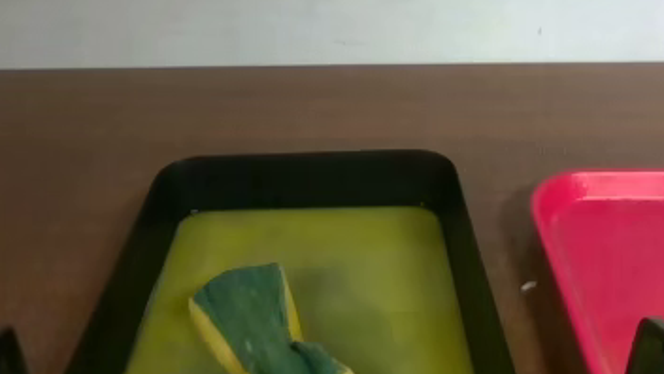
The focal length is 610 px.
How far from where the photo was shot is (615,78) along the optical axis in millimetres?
567

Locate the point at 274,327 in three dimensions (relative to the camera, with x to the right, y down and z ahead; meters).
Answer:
(-0.027, 0.065, 0.292)

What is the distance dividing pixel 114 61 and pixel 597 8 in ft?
1.609

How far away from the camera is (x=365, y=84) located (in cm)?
58.2

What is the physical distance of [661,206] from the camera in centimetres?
40.0

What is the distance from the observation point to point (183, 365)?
0.311m

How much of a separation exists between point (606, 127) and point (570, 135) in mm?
33

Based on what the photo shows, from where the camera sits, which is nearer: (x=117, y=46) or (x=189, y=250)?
(x=189, y=250)

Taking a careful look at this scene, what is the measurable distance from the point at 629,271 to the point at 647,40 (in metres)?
0.329

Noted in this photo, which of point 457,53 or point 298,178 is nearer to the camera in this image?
point 298,178

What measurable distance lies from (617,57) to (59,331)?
0.542 metres

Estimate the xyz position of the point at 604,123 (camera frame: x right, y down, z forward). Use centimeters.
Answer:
(22.3, -5.2, 49.7)

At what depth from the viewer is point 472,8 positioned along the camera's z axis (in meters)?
0.579

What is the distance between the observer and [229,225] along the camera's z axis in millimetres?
403

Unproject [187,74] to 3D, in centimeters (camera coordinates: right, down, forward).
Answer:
(-14.8, -11.5, 62.0)

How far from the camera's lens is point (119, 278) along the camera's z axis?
0.328 metres

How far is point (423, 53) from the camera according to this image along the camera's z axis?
0.609 meters

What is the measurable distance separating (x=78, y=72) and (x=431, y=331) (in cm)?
49.0

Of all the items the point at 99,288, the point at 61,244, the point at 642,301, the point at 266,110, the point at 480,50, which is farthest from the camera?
the point at 480,50

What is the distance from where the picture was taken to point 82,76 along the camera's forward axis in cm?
62.8

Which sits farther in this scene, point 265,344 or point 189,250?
point 189,250

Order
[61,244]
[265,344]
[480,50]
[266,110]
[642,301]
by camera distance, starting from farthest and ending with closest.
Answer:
[480,50], [266,110], [61,244], [642,301], [265,344]

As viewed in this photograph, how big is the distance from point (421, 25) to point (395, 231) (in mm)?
279
